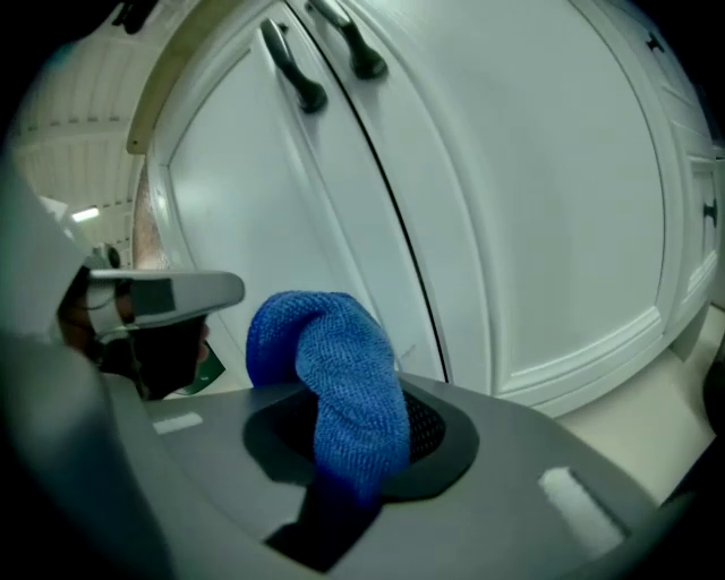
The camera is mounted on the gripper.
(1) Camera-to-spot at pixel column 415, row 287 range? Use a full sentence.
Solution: Looking through the camera, the spot at pixel column 415, row 287 is about 100 mm away.
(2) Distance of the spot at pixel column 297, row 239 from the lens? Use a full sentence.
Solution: From the lens, the spot at pixel column 297, row 239 is about 115 mm away.
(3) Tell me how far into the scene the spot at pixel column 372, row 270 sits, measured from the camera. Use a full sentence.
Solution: The camera sees the spot at pixel column 372, row 270 at a depth of 105 mm.
